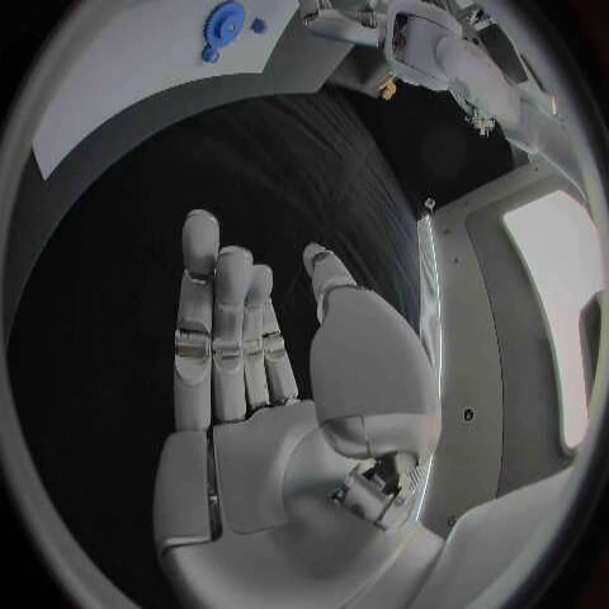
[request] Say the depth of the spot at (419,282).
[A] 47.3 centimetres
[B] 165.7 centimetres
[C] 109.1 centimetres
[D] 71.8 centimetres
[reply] B
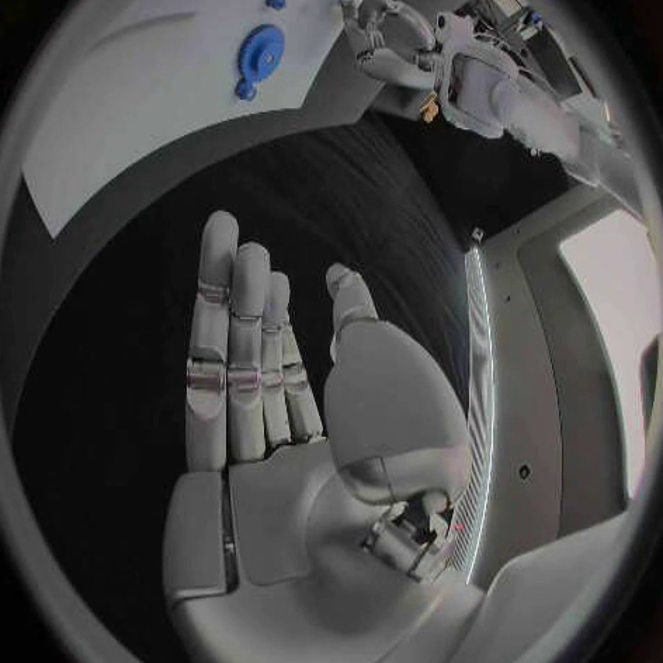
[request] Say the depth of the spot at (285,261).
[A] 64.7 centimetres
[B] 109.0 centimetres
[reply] A
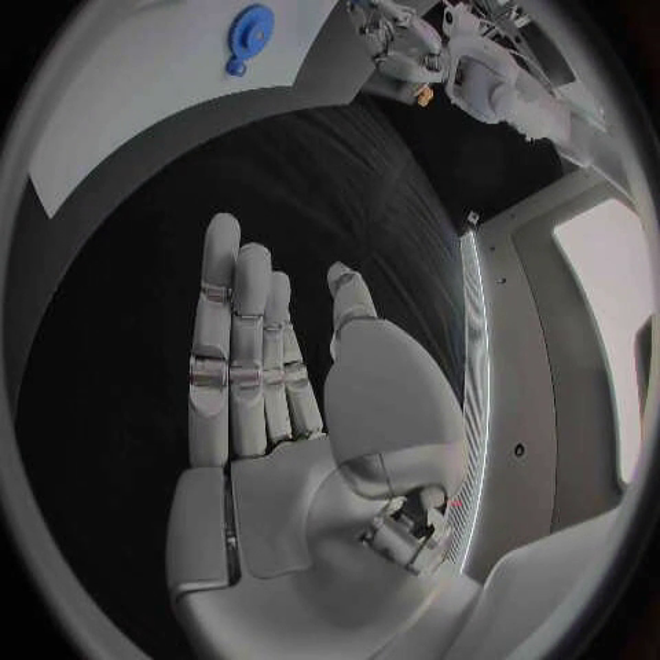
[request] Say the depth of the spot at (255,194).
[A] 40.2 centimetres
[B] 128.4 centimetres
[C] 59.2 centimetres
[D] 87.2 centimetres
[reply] C
